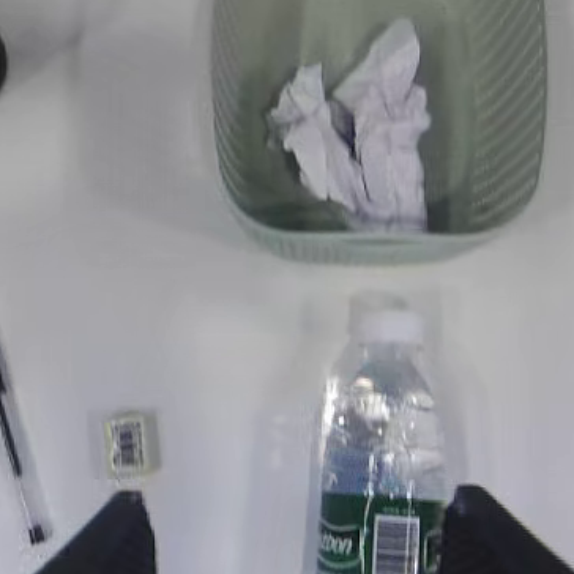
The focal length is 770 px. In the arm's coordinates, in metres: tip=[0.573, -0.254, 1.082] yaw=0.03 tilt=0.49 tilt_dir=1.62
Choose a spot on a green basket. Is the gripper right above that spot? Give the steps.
Green basket: at (483, 46)
Spot straight below the gripper: (288, 432)
Gap right in the picture ≈ 0.109 m
Gap up in the picture ≈ 0.214 m
Picture right, in the arm's axes = (cos(yaw), sin(yaw)) = (cos(0.03), sin(0.03)) = (1.000, 0.030)
Picture up, in the arm's axes = (-sin(yaw), cos(yaw)) = (-0.030, 1.000)
Move = gap right × picture right + gap up × picture up = 0.109 × (1.000, 0.030) + 0.214 × (-0.030, 1.000) = (0.103, 0.217) m
New position = tip + move = (0.573, -0.254) + (0.103, 0.217) = (0.676, -0.037) m
Distance to move = √(0.103² + 0.217²) = 0.240 m
Lined up (within 0.02 m)? 0.240 ≥ 0.02, so no
